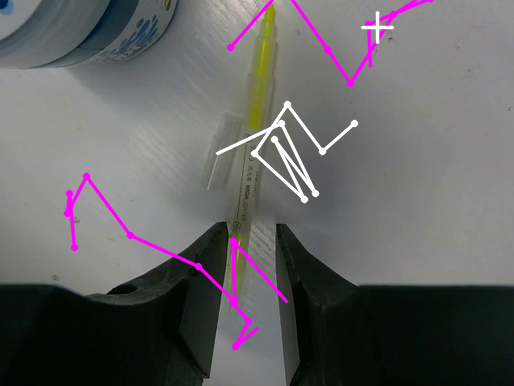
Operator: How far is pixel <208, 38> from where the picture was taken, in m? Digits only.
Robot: 0.123
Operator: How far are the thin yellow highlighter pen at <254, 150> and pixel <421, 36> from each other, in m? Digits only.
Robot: 0.079
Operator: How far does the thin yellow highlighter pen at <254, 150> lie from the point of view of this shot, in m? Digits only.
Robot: 0.140
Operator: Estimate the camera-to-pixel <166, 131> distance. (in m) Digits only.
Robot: 0.138
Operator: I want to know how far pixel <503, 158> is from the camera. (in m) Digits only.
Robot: 0.140
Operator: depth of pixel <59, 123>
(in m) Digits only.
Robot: 0.138
